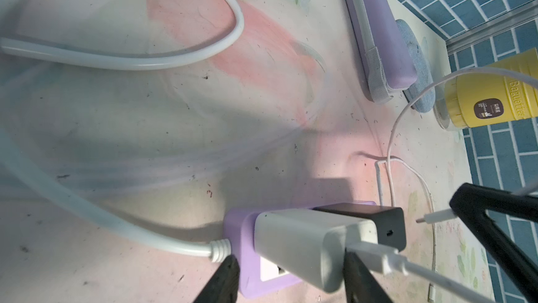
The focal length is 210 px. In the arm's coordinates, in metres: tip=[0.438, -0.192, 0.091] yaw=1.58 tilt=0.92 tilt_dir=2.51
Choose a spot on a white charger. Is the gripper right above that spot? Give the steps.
White charger: at (299, 242)
Going straight down, the gripper lands at: (245, 238)
Gap right in the picture ~ 0.006 m
Gap up in the picture ~ 0.005 m
Picture right, in the arm's axes = (cos(yaw), sin(yaw)) = (cos(1.58), sin(1.58)) = (-0.009, 1.000)
Picture up, in the arm's axes = (-sin(yaw), cos(yaw)) = (-1.000, -0.009)
Move = gap right * picture right + gap up * picture up = 0.006 * (-0.009, 1.000) + 0.005 * (-1.000, -0.009) = (-0.005, 0.006) m
Target = tip + move = (0.438, -0.192) + (-0.005, 0.006) = (0.433, -0.186) m
Length of the move = sqrt((-0.005)**2 + 0.006**2) = 0.008 m
Lined up (within 0.02 m)? 0.008 < 0.02, so yes
